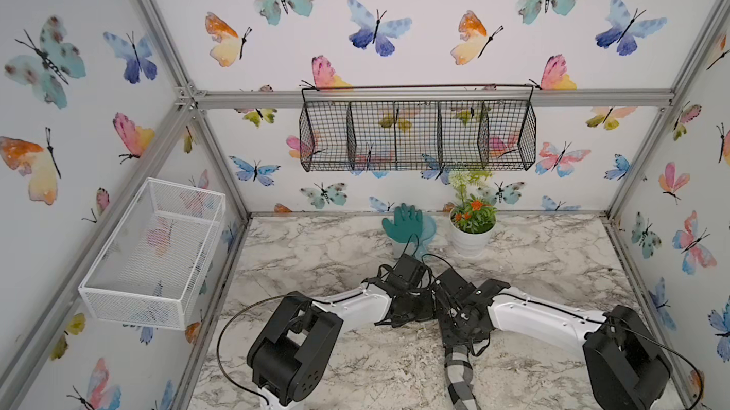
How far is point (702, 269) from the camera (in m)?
0.893
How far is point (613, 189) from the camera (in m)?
1.191
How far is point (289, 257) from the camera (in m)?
1.130
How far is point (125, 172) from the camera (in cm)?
77.1
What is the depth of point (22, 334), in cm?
53.9
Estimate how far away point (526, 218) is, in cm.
122.8
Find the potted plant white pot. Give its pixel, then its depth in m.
(472, 223), 1.025 m
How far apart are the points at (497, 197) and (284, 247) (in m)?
0.677
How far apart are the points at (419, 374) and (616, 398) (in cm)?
49.0
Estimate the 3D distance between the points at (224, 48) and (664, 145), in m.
1.122
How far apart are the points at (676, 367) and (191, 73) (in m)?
1.372
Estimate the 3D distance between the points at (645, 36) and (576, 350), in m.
0.760
